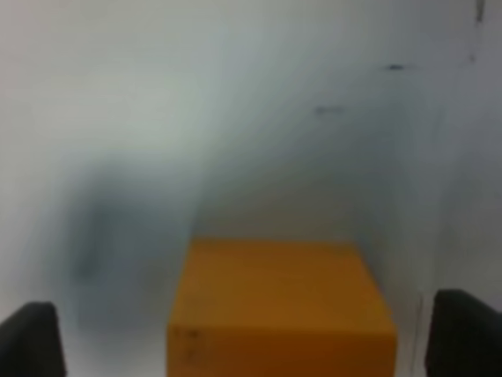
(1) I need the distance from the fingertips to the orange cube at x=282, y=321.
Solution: About 2.5 centimeters
